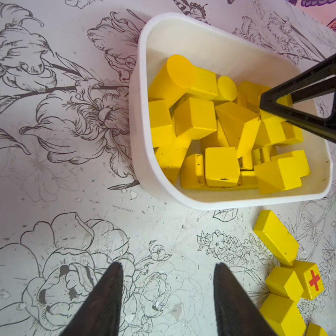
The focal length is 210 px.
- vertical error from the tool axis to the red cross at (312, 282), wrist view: 14.6cm down
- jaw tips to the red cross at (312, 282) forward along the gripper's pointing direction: 9.4cm
